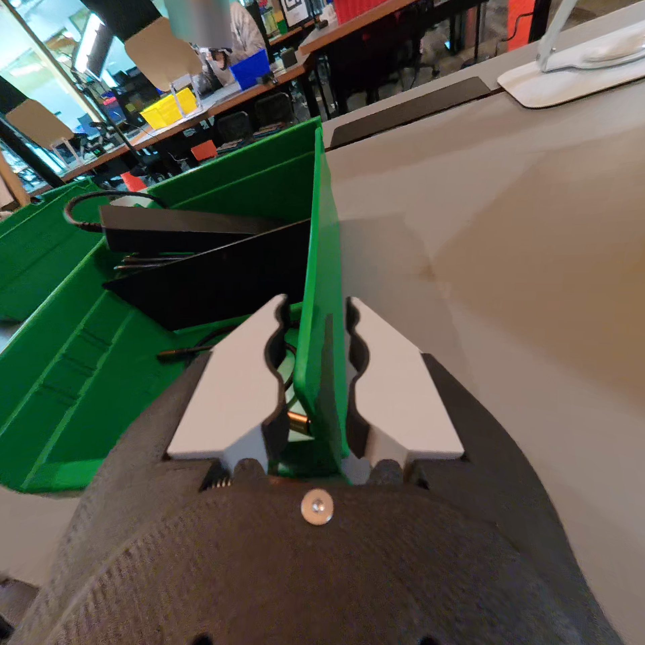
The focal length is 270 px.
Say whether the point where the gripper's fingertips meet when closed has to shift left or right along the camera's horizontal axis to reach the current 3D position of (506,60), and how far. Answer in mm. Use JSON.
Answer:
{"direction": "right", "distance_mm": 311}

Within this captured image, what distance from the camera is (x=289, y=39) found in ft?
9.210

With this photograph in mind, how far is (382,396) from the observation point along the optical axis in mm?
77

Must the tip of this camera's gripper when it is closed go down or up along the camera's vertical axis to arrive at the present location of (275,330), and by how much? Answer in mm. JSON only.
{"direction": "down", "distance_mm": 17}

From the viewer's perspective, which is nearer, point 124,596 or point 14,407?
point 124,596

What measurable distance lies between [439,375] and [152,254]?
0.248m

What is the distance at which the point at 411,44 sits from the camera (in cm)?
173.9

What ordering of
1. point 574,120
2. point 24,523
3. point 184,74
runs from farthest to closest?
point 184,74, point 574,120, point 24,523

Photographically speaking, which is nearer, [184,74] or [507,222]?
[507,222]

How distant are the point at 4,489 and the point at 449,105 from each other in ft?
2.329

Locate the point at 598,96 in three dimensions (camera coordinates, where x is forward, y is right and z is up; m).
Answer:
(0.303, 0.309, 0.253)

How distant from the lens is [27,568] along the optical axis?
187mm

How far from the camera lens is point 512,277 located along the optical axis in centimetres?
19.9

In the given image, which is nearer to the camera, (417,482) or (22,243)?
(417,482)

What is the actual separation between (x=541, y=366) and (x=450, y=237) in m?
0.138

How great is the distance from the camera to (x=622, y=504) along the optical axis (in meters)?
0.114

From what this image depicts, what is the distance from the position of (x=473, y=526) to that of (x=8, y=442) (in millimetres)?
241

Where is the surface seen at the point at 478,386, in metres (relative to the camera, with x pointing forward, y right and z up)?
(0.162, 0.093, -0.038)

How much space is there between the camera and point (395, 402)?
0.075 meters

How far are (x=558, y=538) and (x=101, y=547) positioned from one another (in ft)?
0.272

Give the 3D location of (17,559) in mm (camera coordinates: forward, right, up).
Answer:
(193, -217, -169)

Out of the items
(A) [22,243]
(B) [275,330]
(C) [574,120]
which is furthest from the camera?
(A) [22,243]

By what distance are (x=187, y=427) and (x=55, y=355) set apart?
0.659 ft

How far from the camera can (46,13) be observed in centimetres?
468.0

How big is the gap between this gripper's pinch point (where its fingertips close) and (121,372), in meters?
0.190

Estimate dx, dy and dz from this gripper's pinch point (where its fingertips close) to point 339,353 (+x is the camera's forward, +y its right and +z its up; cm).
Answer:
(1.5, 1.1, -3.4)

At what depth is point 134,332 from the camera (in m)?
0.246
